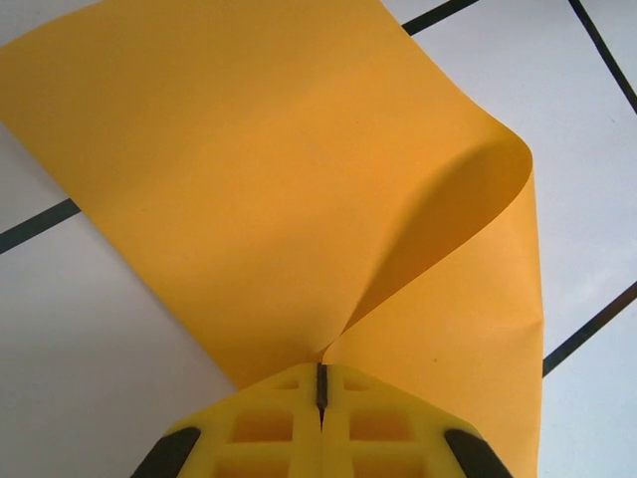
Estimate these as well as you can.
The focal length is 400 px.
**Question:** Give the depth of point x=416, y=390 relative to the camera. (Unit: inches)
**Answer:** Looks like 3.9 inches.

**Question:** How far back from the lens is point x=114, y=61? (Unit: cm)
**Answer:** That's 9.3 centimeters.

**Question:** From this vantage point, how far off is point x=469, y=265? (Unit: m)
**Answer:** 0.105 meters from the camera.

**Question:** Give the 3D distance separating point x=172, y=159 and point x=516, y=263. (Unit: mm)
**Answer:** About 94 millimeters.

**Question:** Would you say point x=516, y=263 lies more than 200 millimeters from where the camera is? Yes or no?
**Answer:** no

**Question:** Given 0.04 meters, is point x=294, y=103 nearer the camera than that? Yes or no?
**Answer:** no

